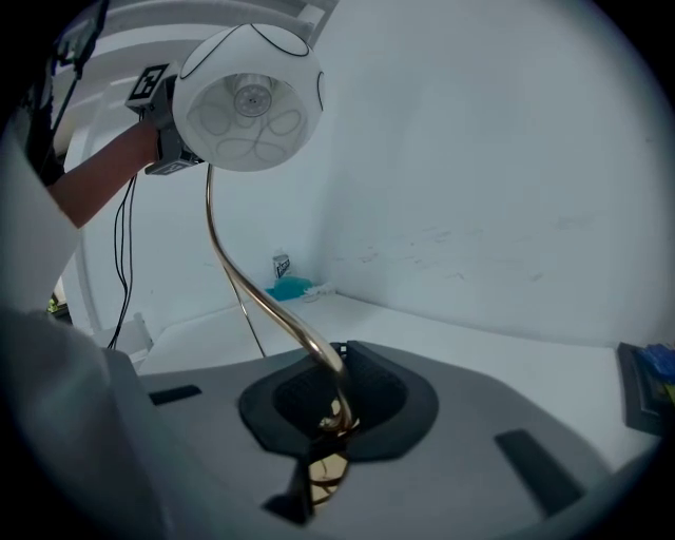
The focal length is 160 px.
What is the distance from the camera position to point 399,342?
0.815 feet

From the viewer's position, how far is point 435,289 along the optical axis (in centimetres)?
29.1

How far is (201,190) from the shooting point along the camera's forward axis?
44.4 cm

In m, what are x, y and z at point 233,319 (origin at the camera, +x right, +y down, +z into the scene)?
(-0.332, 0.164, 0.429)

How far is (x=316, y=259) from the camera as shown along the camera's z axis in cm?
58.9

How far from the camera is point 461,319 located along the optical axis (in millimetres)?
256

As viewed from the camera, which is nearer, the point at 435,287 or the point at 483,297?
the point at 483,297

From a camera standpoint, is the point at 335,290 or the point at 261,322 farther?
the point at 335,290

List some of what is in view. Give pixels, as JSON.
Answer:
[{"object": "black cable", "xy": [122, 265]}, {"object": "white globe shade", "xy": [248, 98]}, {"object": "curved gold stem", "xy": [259, 293]}]

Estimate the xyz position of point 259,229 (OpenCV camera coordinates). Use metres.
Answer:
(-0.324, -0.150, 0.595)

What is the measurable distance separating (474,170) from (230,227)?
0.717m

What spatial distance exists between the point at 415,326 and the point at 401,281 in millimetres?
107

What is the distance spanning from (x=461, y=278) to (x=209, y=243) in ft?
2.432

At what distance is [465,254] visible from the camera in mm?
235

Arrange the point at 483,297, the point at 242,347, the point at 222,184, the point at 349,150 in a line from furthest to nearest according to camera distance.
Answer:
the point at 222,184 > the point at 349,150 > the point at 242,347 > the point at 483,297

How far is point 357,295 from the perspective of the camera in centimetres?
47.0

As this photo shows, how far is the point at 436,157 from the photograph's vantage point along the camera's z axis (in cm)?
22.8

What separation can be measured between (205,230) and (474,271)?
77.2cm
